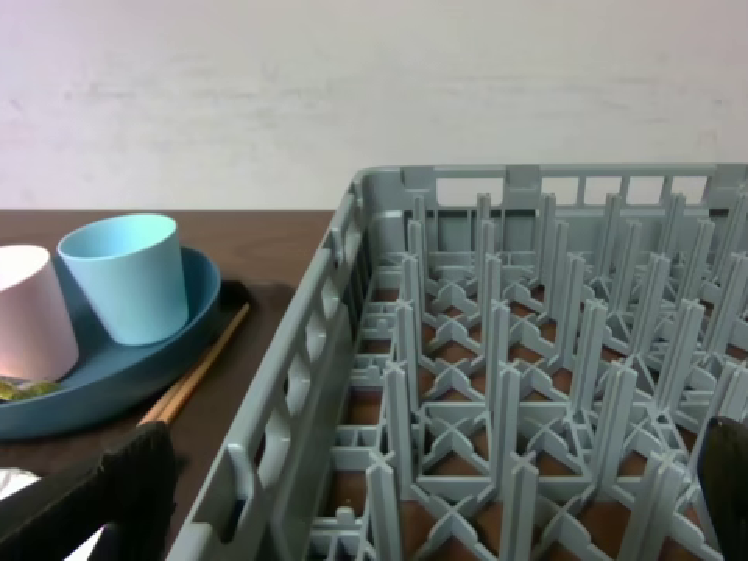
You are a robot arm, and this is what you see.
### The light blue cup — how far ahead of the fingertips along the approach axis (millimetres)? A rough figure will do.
234 mm along the approach axis.

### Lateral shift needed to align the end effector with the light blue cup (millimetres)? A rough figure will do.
Estimate: 216 mm to the left.

